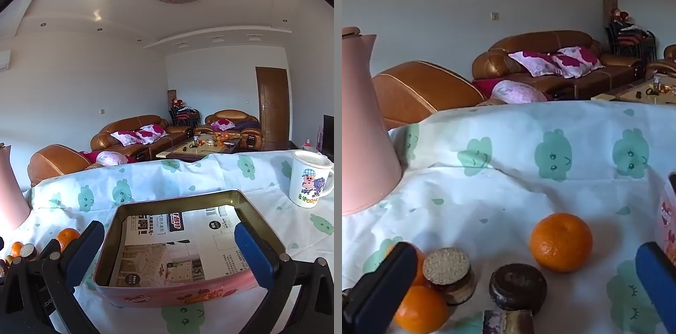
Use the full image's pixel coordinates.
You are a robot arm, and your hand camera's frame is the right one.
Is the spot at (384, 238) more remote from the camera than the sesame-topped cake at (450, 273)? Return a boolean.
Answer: True
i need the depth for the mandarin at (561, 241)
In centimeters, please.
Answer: 17.5cm
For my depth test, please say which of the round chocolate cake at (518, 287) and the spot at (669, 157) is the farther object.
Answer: The spot at (669, 157)
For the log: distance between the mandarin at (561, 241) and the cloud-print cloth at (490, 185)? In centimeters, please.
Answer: 12.7cm
